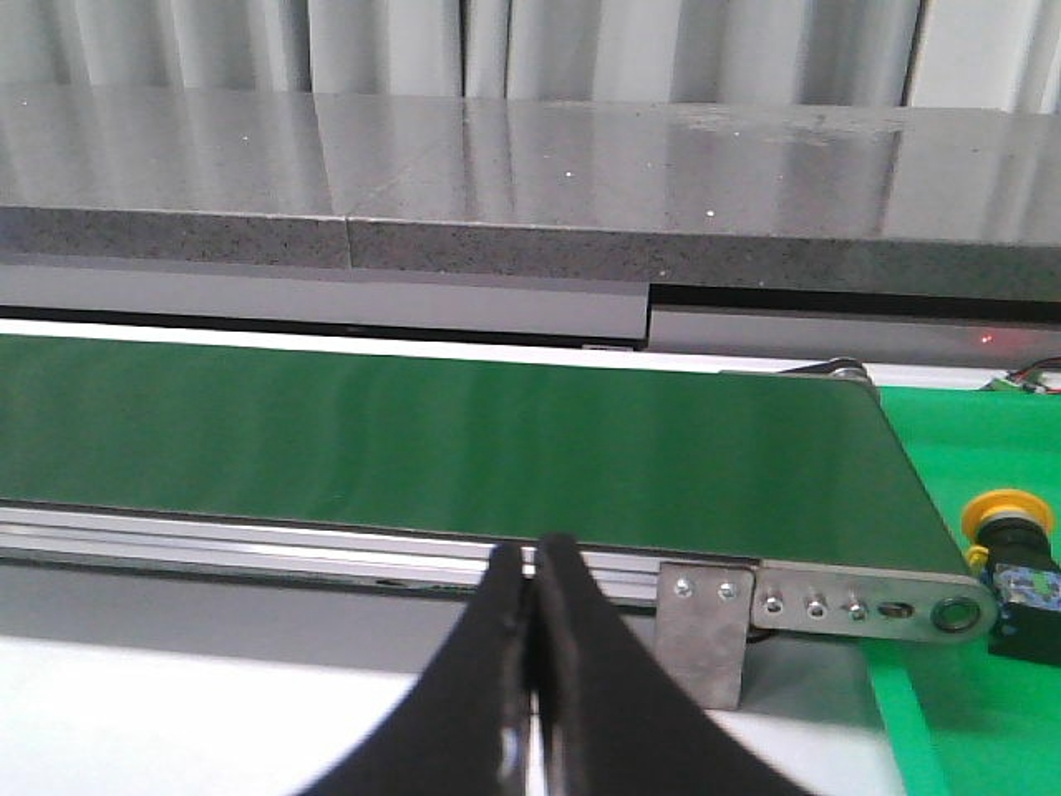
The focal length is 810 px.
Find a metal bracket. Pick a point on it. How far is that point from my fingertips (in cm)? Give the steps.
Where the fingertips would meet: at (541, 601), depth ≈ 11.7 cm
Metal bracket: at (702, 597), depth ≈ 29.0 cm
Forward = object depth - fingertip depth = 29.0 - 11.7 = 17.3 cm
Right of the fingertips ≈ 5.8 cm
Down from the fingertips ≈ 4.5 cm
Straight-line distance = √(forward² + right² + down²) = √(17.3² + 5.8² + 4.5²) = 18.8 cm
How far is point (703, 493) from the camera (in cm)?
32.1
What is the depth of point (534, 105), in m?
1.084
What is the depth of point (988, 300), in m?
0.562
